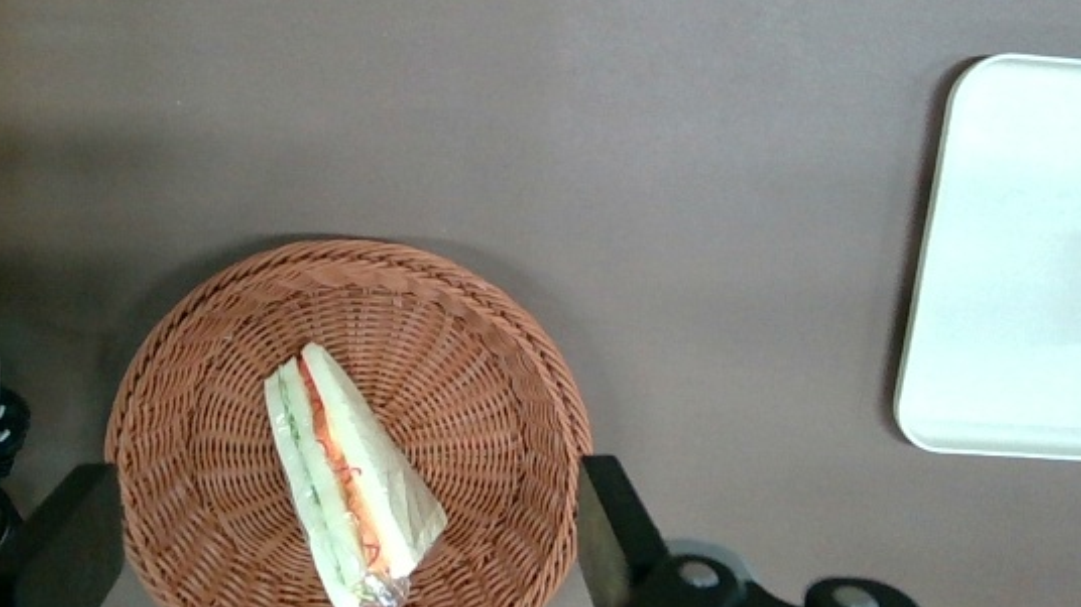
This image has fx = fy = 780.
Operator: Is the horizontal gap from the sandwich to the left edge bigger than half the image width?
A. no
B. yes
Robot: A.
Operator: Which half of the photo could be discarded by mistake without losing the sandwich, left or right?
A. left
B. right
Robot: B.
